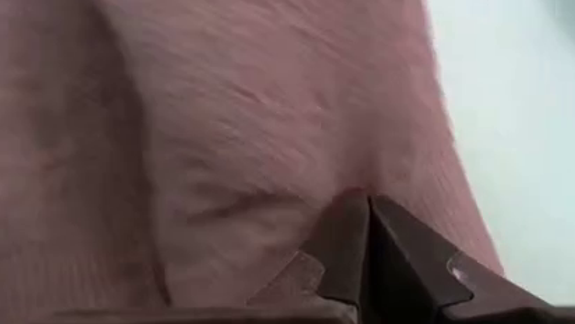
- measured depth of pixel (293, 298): 62 millimeters
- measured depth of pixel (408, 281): 71 millimeters
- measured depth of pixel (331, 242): 79 millimeters
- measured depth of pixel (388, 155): 111 millimeters
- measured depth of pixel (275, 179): 112 millimeters
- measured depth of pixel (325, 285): 65 millimeters
